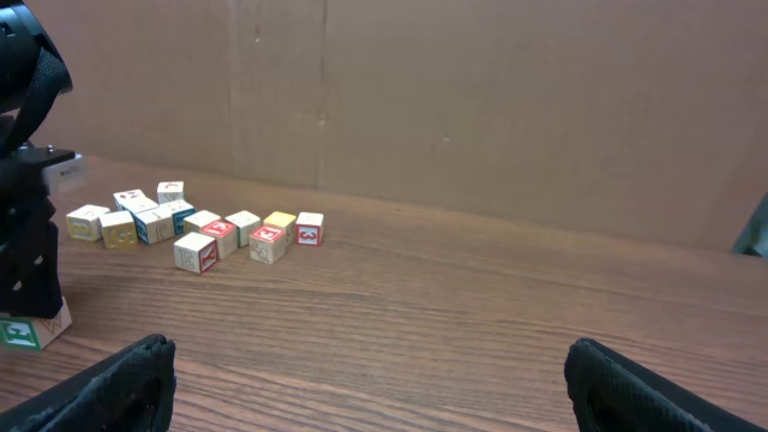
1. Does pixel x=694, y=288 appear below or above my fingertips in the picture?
above
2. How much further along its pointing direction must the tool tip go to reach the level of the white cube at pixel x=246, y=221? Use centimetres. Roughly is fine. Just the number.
34
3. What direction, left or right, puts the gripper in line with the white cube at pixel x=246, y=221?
left
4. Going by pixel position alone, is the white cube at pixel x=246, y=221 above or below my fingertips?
above
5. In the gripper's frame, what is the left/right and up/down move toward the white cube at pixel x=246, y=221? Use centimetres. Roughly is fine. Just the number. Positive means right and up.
-16, -13
